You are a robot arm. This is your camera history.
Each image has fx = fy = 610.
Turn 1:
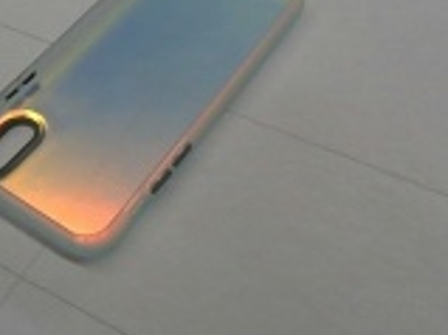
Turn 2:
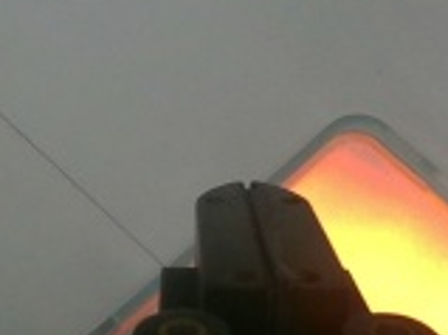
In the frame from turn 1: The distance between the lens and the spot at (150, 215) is 21.3 cm.
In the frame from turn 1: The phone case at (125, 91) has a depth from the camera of 24.4 cm.
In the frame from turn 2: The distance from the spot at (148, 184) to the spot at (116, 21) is 6.4 cm.
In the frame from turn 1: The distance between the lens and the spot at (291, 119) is 23.3 cm.
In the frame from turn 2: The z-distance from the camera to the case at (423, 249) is 17.8 cm.
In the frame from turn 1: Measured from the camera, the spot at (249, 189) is 21.7 cm away.
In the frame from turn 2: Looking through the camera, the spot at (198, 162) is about 19.4 cm away.
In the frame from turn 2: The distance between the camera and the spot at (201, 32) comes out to 21.3 cm.
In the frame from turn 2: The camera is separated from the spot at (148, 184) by 19.2 cm.
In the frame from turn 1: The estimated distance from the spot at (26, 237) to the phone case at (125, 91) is 7.1 cm.
